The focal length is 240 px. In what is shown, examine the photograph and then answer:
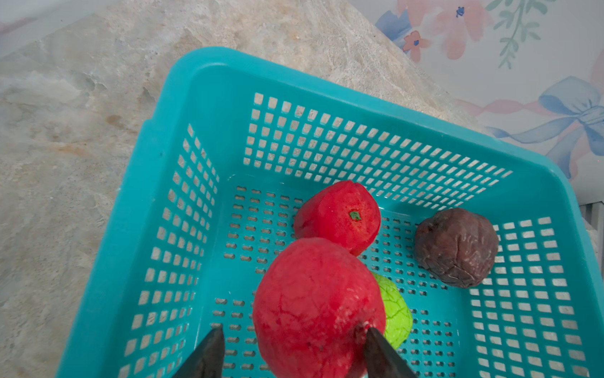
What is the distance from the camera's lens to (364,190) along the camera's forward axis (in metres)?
0.21

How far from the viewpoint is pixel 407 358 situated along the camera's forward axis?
0.760 feet

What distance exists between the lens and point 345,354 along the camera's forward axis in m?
0.08

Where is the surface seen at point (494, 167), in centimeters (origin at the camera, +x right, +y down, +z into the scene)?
(18.3, -1.8, 23.3)

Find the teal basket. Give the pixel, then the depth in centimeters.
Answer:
[289, 74], 16.7 centimeters

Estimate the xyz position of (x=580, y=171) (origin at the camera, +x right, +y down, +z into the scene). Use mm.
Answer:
(470, -28, 420)

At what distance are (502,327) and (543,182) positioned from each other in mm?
137

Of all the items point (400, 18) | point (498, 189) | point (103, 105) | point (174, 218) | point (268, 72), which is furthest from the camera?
point (400, 18)

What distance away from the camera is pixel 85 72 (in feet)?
0.73

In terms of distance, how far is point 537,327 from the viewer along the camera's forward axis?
0.713 feet

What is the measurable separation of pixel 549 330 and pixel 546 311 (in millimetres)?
15

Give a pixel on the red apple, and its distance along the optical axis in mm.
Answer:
(318, 313), 87 mm

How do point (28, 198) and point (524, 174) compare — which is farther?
point (524, 174)

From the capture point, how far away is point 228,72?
0.16m

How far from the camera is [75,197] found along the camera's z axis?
18.9 cm

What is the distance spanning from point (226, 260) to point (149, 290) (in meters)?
0.09

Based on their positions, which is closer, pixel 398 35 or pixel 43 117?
pixel 43 117

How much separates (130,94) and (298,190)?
0.18 m

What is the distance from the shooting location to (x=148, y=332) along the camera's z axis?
12.2 cm
